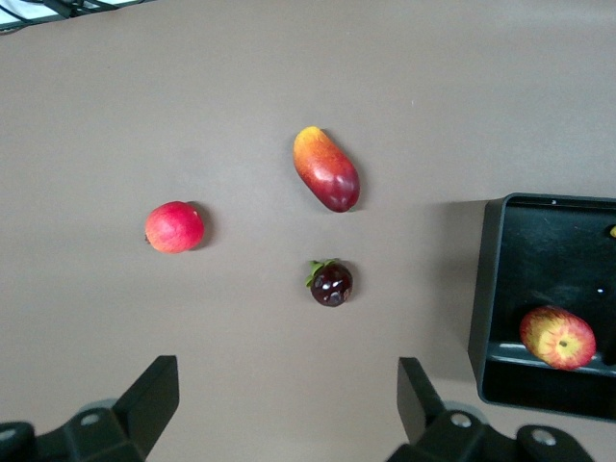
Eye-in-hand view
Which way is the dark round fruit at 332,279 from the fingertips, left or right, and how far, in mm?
38 millimeters to the right or so.
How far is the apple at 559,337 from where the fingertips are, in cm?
Around 41.0 centimeters to the apple at 559,337.
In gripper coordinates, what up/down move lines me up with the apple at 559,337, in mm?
Shift 81 millimeters down.
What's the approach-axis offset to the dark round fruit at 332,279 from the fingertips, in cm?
About 33.1 centimeters, forward only.
